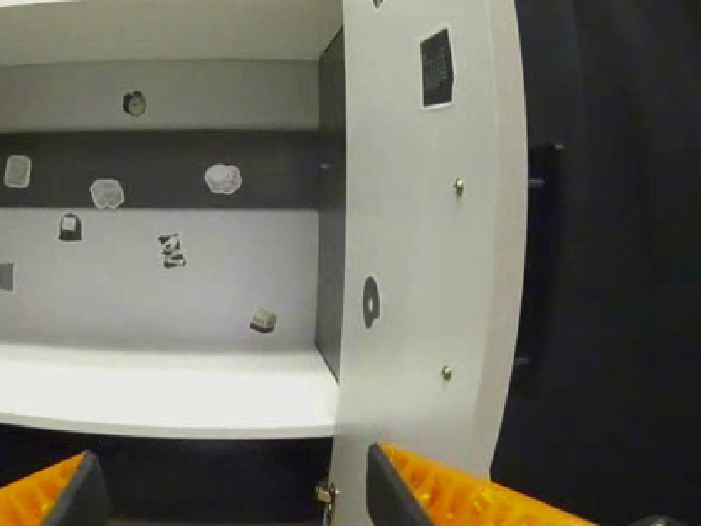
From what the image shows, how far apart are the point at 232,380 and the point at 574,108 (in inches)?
36.27

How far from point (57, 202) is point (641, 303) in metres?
1.068

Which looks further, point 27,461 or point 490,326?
point 27,461

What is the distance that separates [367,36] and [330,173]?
31.4 cm

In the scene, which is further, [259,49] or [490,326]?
[259,49]

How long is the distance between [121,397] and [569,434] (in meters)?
0.958

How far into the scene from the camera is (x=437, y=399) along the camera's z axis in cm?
27.9

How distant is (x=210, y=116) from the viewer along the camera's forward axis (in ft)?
2.388

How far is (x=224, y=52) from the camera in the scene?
672 millimetres

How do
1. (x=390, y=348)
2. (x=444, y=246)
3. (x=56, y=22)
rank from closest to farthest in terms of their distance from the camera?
(x=444, y=246) → (x=390, y=348) → (x=56, y=22)

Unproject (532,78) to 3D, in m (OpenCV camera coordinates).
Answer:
(0.396, -0.413, 1.015)

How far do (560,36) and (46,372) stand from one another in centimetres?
119.7

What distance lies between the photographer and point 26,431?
0.715 meters

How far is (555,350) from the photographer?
3.511 feet

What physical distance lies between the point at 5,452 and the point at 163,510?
0.281m

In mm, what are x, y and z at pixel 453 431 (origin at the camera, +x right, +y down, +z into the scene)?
(55, 95, 256)

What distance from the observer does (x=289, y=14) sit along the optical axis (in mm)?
528

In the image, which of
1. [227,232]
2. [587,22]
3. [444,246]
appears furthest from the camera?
[587,22]

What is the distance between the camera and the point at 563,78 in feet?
3.421

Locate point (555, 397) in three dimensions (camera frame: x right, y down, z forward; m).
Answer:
(0.453, 0.331, 1.074)

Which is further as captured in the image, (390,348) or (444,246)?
(390,348)

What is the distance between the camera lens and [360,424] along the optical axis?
424 millimetres

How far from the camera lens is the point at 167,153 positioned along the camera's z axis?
0.719m
